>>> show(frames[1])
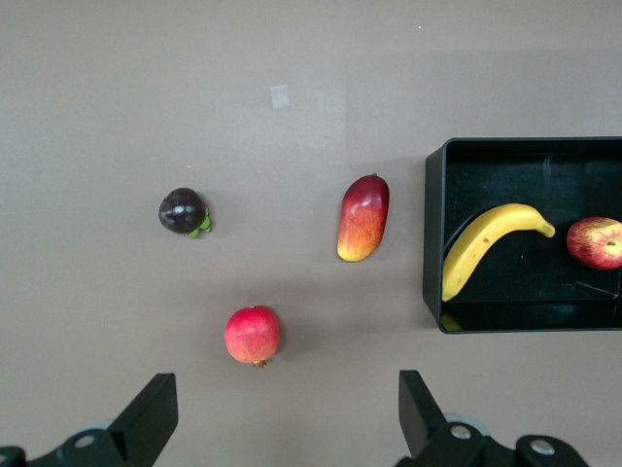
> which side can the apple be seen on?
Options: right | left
right
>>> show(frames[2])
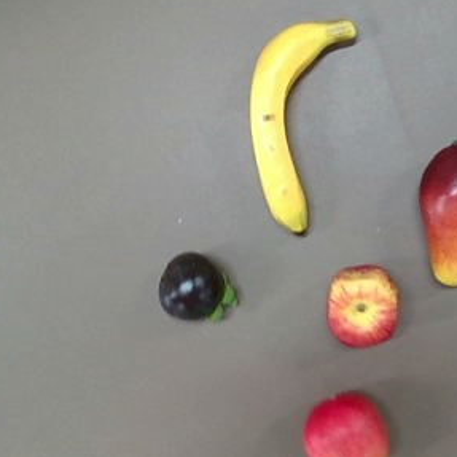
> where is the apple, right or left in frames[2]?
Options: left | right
right
